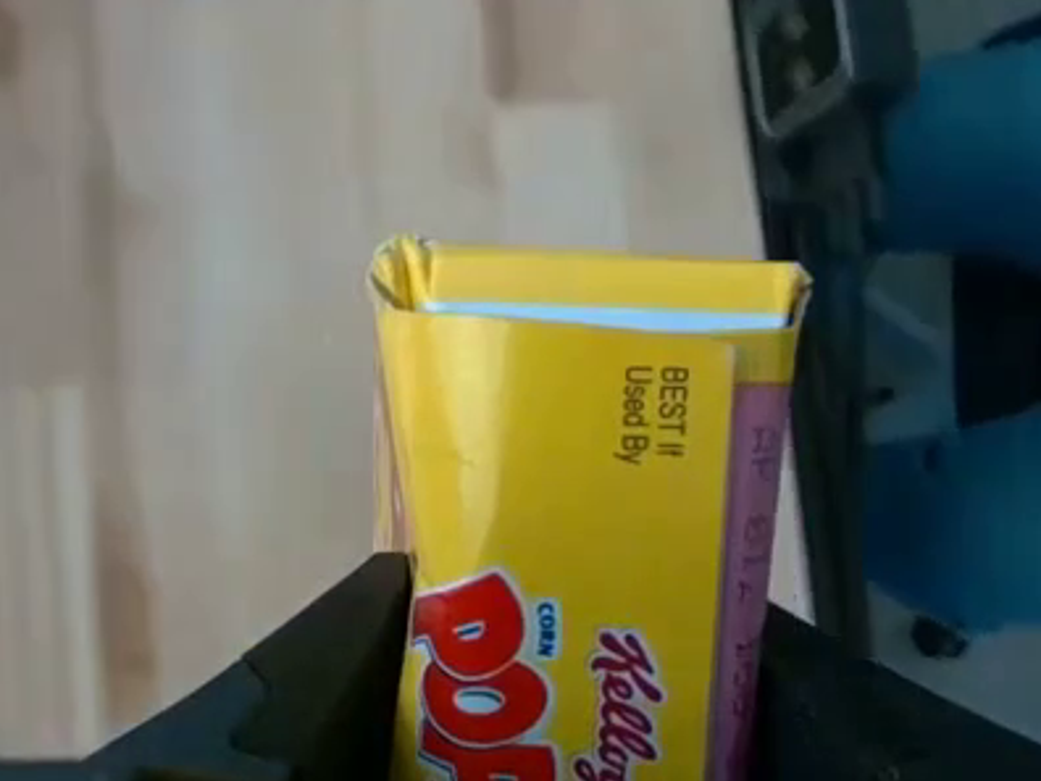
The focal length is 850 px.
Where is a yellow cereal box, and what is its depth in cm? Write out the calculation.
Location: (590, 369)
Edges: (416, 575), (766, 575)
Size in pixels = 766 - 416 = 350 px
Actual size: about 2.7 cm
Distance from the camera = focal length * actual size / size in pixels = 850 * 2.7 / 350 = 6.6 cm
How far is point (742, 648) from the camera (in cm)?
6.7
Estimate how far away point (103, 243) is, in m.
0.259
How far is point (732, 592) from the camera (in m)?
0.066
